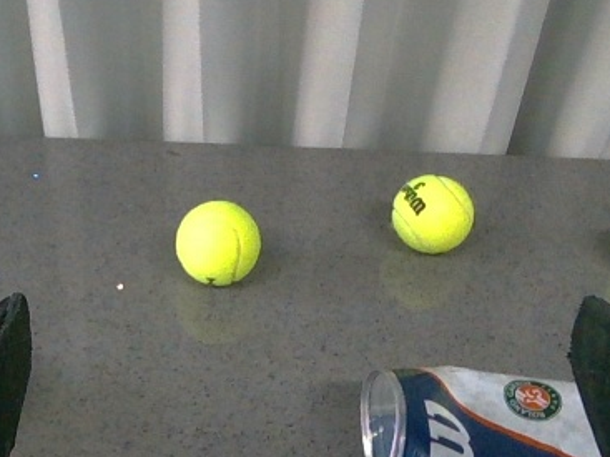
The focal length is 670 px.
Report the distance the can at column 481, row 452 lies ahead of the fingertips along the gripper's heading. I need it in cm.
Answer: 13.8 centimeters
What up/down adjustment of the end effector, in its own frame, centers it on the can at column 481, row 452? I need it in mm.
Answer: 208 millimeters down
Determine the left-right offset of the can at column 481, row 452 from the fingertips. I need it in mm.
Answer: 113 millimeters right
